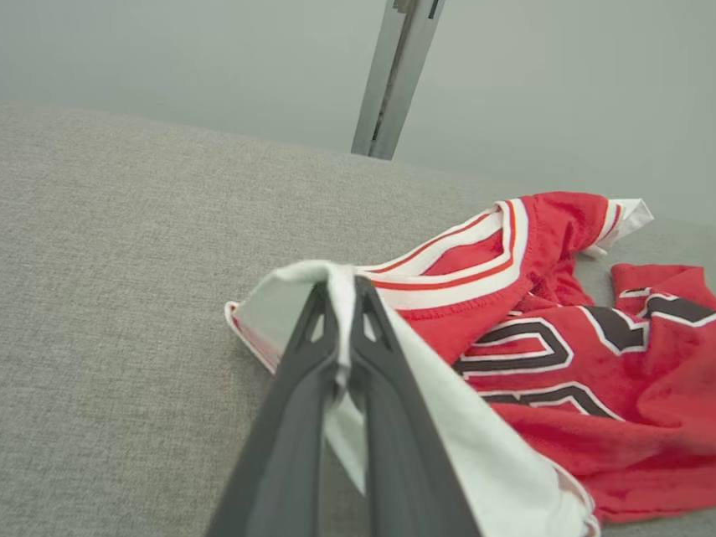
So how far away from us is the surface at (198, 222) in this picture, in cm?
25.4 cm, roughly.
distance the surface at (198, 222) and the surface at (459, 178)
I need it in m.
About 0.271 m, straight-line.
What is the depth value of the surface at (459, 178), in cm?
It's 42.1 cm away.
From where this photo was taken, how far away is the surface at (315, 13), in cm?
56.9 cm.
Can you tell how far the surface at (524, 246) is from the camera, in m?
Maybe 0.257 m.
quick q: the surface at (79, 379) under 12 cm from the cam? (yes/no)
no
